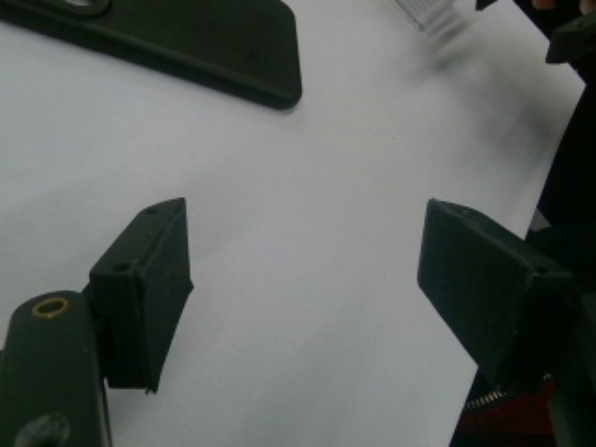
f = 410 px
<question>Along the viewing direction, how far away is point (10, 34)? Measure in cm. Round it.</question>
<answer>15</answer>
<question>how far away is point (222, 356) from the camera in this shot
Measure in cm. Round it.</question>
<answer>15</answer>
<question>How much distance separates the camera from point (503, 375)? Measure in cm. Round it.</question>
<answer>8</answer>
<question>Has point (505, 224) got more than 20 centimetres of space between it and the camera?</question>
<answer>Yes.</answer>
